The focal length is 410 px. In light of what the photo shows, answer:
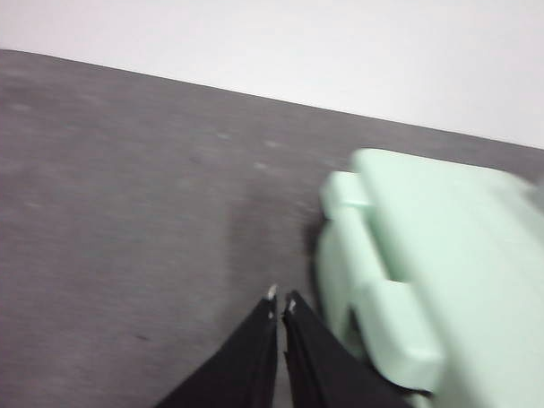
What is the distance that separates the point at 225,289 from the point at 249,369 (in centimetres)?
22.3

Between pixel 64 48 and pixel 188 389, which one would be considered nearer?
pixel 188 389

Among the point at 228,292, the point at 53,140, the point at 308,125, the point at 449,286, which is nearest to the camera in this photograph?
the point at 449,286

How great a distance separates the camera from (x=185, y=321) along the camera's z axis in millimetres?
267

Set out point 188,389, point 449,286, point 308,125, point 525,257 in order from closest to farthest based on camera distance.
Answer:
1. point 188,389
2. point 449,286
3. point 525,257
4. point 308,125

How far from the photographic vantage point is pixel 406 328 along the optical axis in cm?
19.1

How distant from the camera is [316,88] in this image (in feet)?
2.311

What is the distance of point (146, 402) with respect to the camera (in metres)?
0.218

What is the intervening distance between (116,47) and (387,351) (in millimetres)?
630

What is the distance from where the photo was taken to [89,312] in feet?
0.846

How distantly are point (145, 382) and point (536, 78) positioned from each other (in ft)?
2.605

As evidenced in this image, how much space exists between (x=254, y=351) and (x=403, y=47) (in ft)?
2.268

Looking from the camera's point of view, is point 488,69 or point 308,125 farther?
point 488,69

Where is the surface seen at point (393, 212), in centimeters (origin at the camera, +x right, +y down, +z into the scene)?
(8.0, 0.6, 26.7)

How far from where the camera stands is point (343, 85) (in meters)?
0.705

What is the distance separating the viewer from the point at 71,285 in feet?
0.895

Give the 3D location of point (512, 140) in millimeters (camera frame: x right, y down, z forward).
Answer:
(466, -124, 784)

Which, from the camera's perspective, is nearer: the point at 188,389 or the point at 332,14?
the point at 188,389

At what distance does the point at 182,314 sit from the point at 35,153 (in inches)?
9.58

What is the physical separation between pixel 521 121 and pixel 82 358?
0.820m

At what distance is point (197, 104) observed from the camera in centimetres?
61.0

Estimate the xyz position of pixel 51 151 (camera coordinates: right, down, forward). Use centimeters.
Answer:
(-21.6, -5.2, 40.8)

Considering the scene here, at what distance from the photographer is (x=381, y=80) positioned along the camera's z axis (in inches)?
27.68
